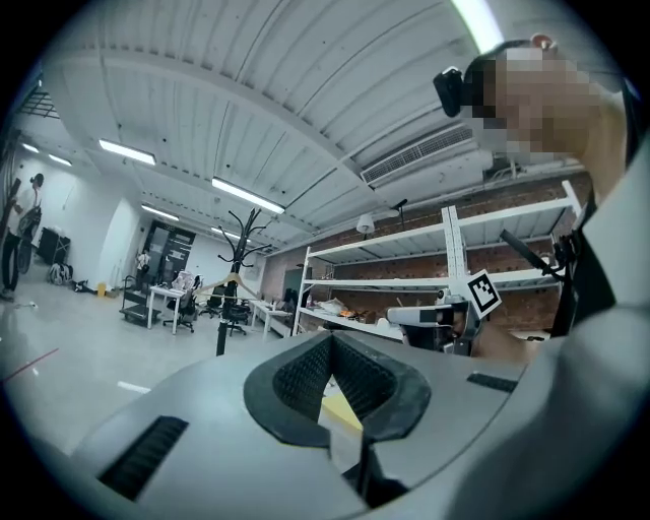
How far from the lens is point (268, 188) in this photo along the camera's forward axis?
8.130 ft

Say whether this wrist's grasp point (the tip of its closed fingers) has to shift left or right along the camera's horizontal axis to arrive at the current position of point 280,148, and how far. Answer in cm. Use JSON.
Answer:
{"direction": "left", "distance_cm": 60.3}

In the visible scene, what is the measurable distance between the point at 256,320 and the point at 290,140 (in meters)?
5.09

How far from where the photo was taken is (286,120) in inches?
44.99

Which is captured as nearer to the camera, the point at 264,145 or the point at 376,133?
the point at 376,133

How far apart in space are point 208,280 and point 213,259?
2.668ft

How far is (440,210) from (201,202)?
15.965ft

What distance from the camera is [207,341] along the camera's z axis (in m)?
2.26

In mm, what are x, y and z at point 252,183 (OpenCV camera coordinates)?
(-1315, -1323, 2367)

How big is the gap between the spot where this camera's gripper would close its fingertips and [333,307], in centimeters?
202.4

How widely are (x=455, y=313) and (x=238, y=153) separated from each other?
2.64 metres

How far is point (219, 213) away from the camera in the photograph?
3.62m

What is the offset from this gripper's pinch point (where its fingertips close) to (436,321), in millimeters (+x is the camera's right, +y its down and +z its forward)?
(159, 44, 89)

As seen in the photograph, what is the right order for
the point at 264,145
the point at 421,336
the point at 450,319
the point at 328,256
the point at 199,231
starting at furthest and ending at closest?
1. the point at 199,231
2. the point at 328,256
3. the point at 264,145
4. the point at 421,336
5. the point at 450,319

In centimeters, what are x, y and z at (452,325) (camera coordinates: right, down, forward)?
(20.0, 10.7, 19.5)

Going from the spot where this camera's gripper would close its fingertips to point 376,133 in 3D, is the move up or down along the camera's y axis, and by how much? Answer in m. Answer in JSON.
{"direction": "up", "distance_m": 1.387}

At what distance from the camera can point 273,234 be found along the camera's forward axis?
15.167 feet

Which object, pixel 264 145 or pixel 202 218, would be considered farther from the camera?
pixel 202 218

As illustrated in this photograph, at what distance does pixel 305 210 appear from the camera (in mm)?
3091

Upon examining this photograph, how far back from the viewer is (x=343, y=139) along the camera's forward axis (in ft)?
4.81

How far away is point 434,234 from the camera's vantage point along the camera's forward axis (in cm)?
116.9

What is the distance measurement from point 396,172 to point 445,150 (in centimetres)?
57.0

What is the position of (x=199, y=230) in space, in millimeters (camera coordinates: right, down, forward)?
(-4668, -1052, 4594)

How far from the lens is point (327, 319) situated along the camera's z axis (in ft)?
5.65

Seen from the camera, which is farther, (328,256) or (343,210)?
(343,210)

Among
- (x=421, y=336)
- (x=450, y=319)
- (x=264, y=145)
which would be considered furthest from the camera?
(x=264, y=145)

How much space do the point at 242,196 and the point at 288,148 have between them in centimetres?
103.2
